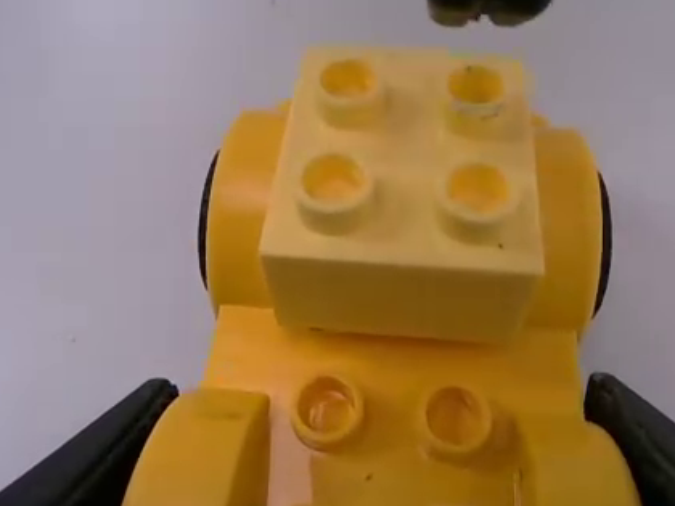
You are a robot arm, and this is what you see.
end effector lateral offset to the pale yellow block seen at (400, 288) (cm) = right 0.3
vertical error from the gripper's centerline to the pale yellow block seen at (400, 288), wrist view (cm) = up 2.7
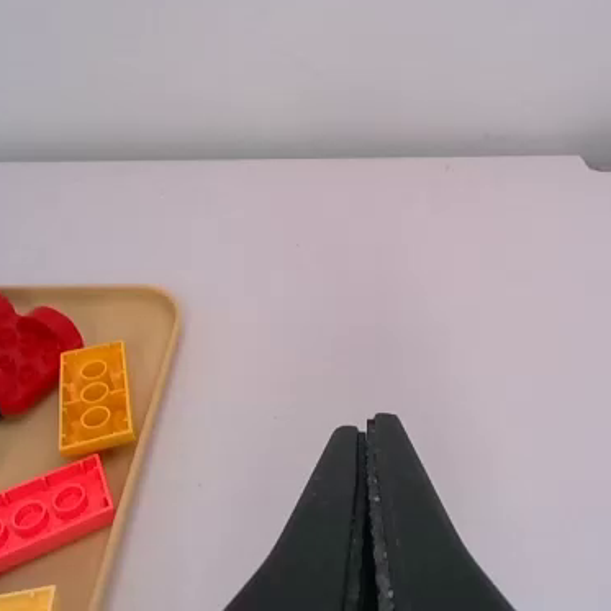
end effector lateral offset to the long red brick seen at (28, 520) (cm) = left 14.2
vertical error from the gripper's centerline to the long red brick seen at (28, 520), wrist view (cm) = down 15.7
